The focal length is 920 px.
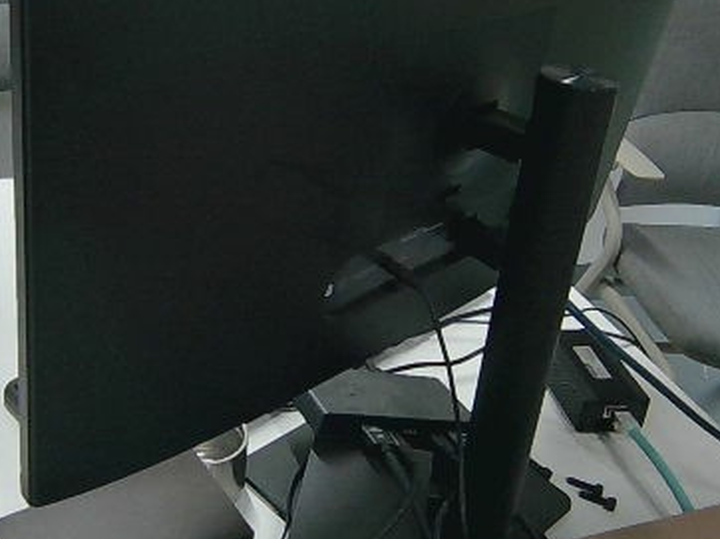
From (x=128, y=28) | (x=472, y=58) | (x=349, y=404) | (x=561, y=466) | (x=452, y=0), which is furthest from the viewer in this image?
(x=561, y=466)

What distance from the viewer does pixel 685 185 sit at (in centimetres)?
177.4

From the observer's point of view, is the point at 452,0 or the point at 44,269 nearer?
the point at 44,269

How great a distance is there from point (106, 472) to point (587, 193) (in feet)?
0.941

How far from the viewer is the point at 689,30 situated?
1.683m

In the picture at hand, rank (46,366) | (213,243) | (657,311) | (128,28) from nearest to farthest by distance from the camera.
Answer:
(128,28)
(46,366)
(213,243)
(657,311)

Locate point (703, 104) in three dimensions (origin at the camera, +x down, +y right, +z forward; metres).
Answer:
(-0.309, 0.637, 1.757)

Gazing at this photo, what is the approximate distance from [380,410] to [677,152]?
126.2 cm

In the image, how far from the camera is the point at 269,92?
40.1cm

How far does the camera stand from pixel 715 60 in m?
1.722

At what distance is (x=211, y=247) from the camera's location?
428 millimetres

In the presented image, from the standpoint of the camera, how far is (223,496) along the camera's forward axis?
0.558 meters

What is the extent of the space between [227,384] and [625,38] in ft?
1.195

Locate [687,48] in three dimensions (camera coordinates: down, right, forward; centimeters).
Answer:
(-40.0, 58.9, 169.8)

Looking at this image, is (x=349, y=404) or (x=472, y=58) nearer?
(x=472, y=58)

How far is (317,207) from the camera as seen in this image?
1.527 feet

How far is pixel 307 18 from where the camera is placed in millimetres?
395

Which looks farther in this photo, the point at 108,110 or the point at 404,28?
the point at 404,28

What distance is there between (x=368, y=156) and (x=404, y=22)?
0.071 metres

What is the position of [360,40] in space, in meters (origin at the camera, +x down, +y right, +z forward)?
(-0.106, 0.000, 0.425)

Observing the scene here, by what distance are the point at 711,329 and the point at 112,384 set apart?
1.273 meters

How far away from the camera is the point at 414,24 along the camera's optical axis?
44.8 cm

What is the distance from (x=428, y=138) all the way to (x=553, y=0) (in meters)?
0.114
